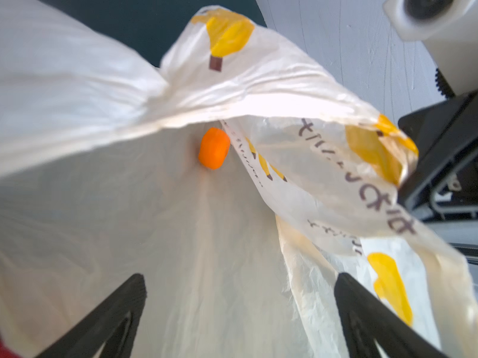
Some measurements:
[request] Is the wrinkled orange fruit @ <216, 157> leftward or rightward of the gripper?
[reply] Left, no doubt.
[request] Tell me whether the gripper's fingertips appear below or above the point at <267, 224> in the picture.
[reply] The gripper's fingertips appear below the point at <267, 224> in the picture.
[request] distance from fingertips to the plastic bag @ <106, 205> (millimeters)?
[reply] approx 222 millimeters
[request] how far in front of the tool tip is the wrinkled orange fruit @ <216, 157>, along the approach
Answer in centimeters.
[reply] Something like 23.6 centimeters.
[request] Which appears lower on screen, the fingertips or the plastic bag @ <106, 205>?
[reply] The fingertips are lower in the photo.
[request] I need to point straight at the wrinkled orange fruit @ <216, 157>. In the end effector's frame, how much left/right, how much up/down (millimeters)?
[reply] Shift 35 millimeters left and 31 millimeters down.
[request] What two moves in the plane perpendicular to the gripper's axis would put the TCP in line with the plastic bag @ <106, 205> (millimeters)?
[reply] It's 160 millimeters left and 53 millimeters down.
